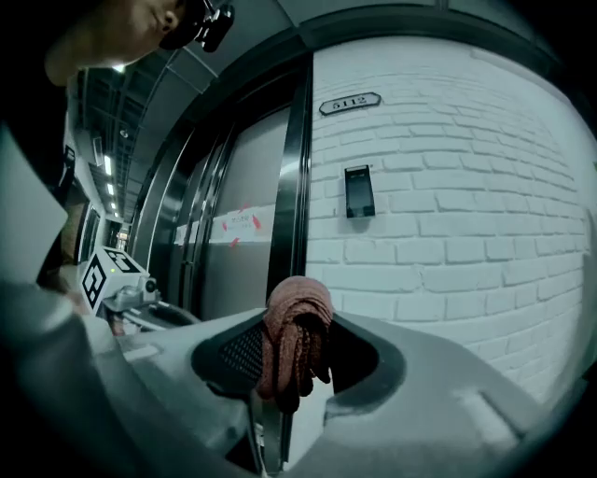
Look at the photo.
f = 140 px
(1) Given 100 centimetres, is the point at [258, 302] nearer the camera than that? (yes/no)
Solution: Yes
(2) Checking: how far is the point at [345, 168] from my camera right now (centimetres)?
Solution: Roughly 37 centimetres
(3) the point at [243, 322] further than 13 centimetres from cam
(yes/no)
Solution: No
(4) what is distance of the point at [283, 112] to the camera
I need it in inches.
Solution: Roughly 37 inches
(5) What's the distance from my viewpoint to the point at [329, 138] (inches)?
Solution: Roughly 18 inches
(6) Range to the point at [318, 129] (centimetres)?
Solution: Roughly 49 centimetres
